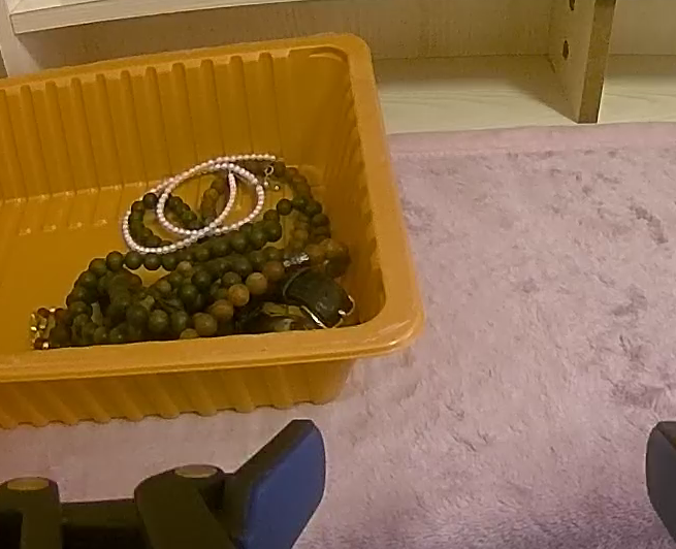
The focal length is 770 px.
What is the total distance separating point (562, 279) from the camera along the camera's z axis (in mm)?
341

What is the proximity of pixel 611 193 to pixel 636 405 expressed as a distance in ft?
0.449

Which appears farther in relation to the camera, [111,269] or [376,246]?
[111,269]

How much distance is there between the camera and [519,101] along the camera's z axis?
46.2 cm

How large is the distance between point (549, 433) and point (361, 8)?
12.49 inches

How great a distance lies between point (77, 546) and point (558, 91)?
1.466 feet

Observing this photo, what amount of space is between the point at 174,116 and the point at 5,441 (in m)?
0.188

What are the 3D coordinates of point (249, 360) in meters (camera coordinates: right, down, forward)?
(-0.029, 0.027, 0.243)

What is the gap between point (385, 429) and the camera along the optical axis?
0.959 ft

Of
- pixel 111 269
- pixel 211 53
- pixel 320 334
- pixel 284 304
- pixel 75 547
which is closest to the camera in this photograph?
pixel 75 547

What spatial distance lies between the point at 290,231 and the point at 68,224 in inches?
5.05

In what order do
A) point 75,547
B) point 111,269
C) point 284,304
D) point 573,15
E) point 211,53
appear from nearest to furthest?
point 75,547 < point 284,304 < point 111,269 < point 211,53 < point 573,15

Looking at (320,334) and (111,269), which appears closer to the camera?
(320,334)

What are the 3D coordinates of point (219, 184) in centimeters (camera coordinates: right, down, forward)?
(-6.3, -4.6, 39.9)

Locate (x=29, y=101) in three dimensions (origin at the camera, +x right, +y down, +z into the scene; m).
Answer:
(-0.169, -0.089, 0.385)

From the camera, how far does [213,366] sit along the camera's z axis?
0.803 feet

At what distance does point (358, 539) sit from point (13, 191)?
0.281m

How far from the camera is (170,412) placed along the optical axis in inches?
11.72

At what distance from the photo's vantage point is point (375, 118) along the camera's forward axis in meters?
0.336

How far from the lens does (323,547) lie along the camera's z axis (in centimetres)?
25.8

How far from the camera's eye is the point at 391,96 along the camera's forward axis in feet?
1.557

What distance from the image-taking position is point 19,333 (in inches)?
13.56

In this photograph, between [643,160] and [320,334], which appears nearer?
[320,334]
